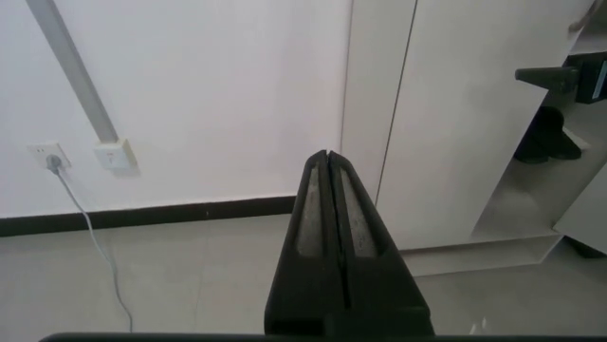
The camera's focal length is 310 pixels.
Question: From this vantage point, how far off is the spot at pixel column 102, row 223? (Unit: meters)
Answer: The depth is 0.792 m.

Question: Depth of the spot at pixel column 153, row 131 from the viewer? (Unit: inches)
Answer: It's roughly 26.3 in from the lens.

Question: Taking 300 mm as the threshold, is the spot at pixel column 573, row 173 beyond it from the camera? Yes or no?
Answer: yes

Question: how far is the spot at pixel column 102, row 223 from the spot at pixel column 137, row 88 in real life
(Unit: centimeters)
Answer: It's about 39.8 cm.

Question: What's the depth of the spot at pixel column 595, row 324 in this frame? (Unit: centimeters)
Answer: Roughly 69.8 cm from the viewpoint.

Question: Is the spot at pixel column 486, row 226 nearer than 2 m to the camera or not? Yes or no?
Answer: yes

